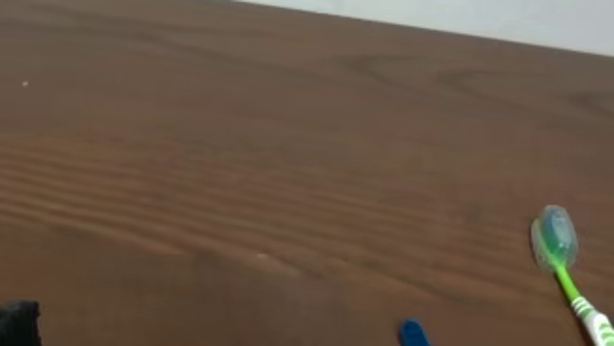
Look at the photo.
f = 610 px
The spot at <314, 29> appears at a camera distance of 0.581 metres.
In this photo, of the spot at <59, 125> and the spot at <162, 316>, the one closer to the camera is the spot at <162, 316>.
The distance between the lens and the spot at <391, 292> is 0.328 metres.
The spot at <460, 330> is at a depth of 0.312 metres.
From the viewpoint of this photo, the spot at <216, 307> is 0.311 metres away.
The spot at <134, 279> lies at roughly 0.321 metres from the camera.
